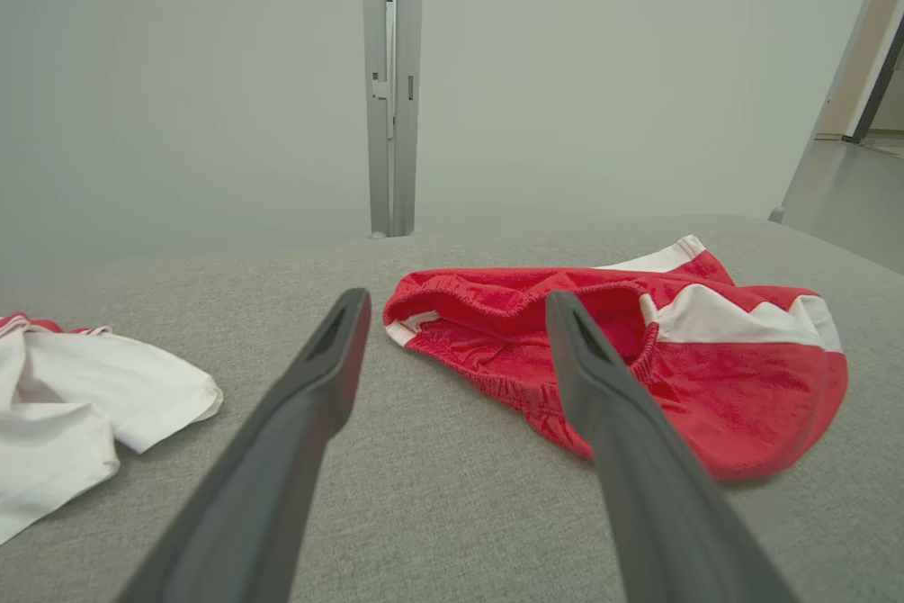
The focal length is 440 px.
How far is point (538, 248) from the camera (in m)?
0.456
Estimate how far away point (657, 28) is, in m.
0.756
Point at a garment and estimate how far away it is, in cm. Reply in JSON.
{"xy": [729, 347], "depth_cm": 25.3}
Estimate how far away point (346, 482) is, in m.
0.214
